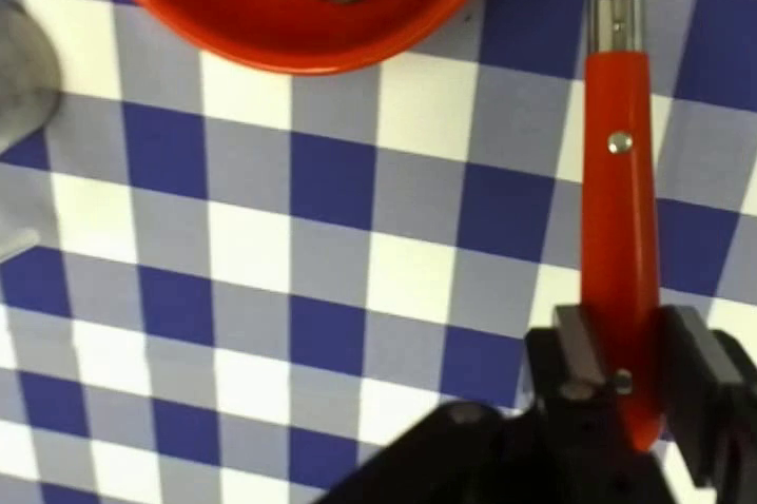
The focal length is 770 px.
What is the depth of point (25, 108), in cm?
33.3
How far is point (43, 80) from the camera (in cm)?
34.2
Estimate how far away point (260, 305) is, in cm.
39.4
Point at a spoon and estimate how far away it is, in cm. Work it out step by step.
Location: (619, 177)
Opposite edges: (582, 171), (654, 171)
Apparent span = 654 - 582 = 72 px
Actual span: about 1.5 cm
Depth = focal length * actual span / apparent span = 770 * 1.5 / 72 = 16.0 cm
